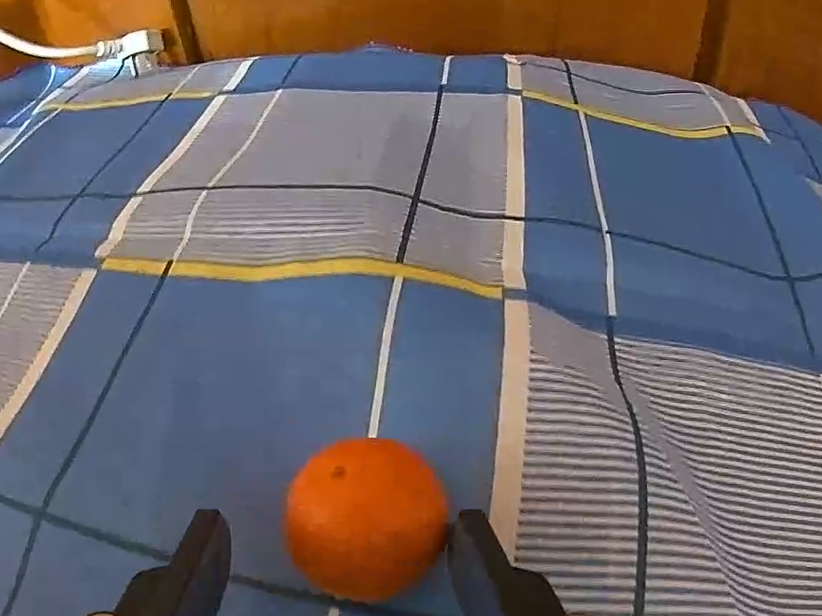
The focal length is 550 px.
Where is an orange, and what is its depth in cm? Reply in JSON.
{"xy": [367, 507], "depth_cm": 10.4}
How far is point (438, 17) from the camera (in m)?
0.309
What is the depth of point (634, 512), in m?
0.123
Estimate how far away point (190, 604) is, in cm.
8.5
